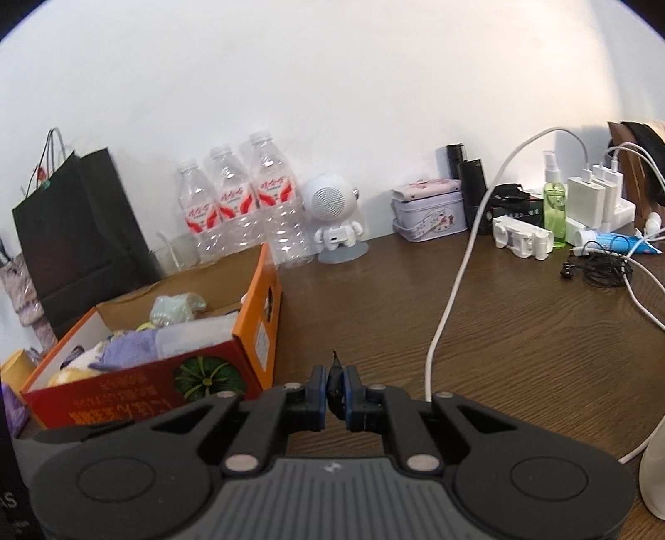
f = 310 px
(1) Determine the distance from pixel column 373, row 131 to pixel column 236, row 309.
A. 0.350 metres
B. 0.753 metres
C. 0.163 metres
Solution: A
(2) Determine the distance from the black paper bag located at column 79, row 233 to pixel column 245, row 55.
A. 0.395 metres
B. 0.205 metres
C. 1.471 metres
D. 0.762 metres
Solution: A
(3) Determine the distance from pixel column 401, row 210 to pixel column 418, row 63.
A. 0.269 metres
B. 1.131 metres
C. 0.131 metres
D. 0.551 metres
Solution: A
